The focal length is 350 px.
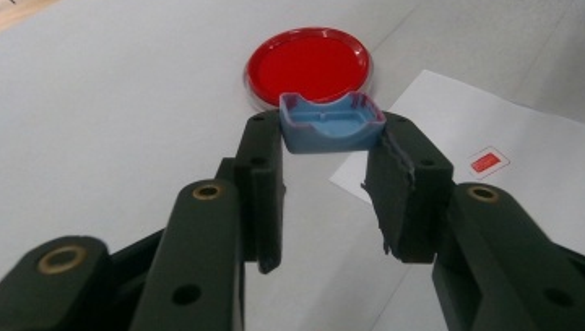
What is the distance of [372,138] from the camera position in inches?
3.31

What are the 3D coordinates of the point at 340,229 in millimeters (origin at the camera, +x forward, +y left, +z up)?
(164, -22, -30)

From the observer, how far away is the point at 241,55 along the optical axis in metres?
0.256

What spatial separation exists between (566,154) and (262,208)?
174mm

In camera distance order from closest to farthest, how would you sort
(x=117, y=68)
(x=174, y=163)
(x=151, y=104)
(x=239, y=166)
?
(x=239, y=166) → (x=174, y=163) → (x=151, y=104) → (x=117, y=68)

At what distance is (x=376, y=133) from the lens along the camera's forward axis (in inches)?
3.26

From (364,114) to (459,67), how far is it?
0.171 meters

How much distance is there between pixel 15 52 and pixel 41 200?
0.175 m

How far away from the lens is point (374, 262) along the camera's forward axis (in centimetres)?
15.2

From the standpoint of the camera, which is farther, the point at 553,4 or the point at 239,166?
the point at 553,4

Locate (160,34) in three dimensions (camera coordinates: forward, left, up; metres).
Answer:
(0.287, 0.106, 0.105)

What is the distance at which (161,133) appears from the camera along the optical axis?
217mm

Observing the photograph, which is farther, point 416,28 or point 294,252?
point 416,28

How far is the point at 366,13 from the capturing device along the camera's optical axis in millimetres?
271

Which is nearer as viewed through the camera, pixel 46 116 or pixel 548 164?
pixel 548 164

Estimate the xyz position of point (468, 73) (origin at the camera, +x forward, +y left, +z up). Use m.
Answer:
(0.217, -0.110, 0.057)

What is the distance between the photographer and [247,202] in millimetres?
78

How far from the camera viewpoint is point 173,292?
0.049 metres

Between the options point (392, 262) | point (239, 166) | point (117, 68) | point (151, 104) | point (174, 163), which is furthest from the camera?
point (117, 68)

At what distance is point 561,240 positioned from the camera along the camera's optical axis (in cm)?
14.7

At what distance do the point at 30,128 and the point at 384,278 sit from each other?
0.782 ft

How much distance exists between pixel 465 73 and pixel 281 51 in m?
0.117

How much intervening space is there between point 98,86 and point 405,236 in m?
0.253
